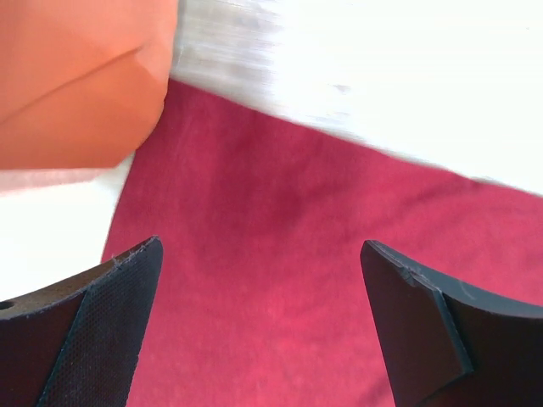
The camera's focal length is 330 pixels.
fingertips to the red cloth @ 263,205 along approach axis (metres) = 0.048
